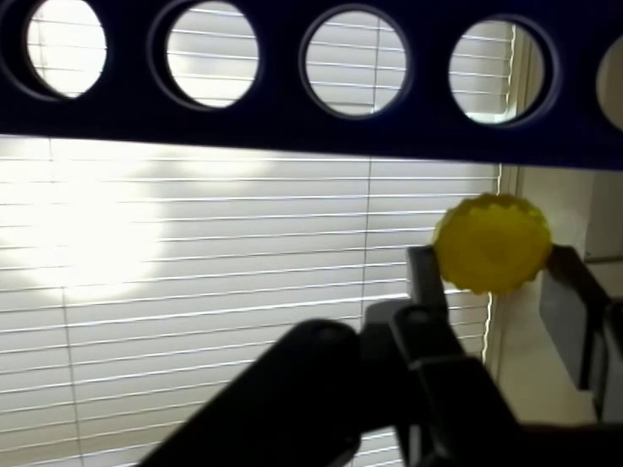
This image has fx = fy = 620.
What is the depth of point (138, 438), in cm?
67.5
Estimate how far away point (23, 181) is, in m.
0.580
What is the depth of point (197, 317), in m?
0.672
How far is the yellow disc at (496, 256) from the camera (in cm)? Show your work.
Physical span ≈ 2.8 cm
Opposite edges: (479, 195), (507, 293)
Span in pixels = √((507 - 479)² + (293 - 195)²) = 102 px
Depth = focal length × physical span / span in pixels = 620 × 2.8 / 102 = 17.0 cm
